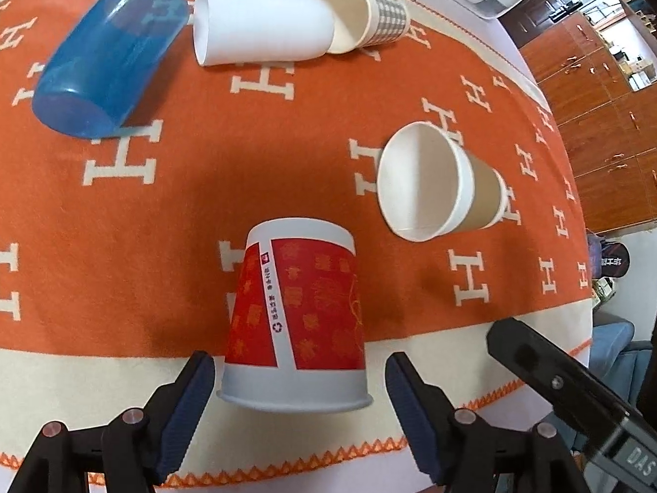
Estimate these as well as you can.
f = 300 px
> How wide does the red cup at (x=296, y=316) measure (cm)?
5.6 cm
